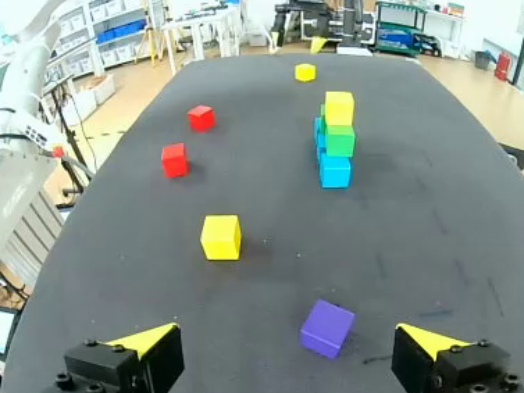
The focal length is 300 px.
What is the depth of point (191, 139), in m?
0.418
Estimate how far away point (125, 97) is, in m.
2.418
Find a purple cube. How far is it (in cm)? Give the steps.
Position in the image: (327, 327)
Edges: (305, 318), (345, 338)
Span in the image = sqrt((345 - 305)**2 + (338 - 318)**2) = 45 px
Physical span ~ 3.1 cm
Depth = focal length * physical span / span in the image = 300 * 3.1 / 45 = 20.7 cm
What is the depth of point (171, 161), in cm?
34.1
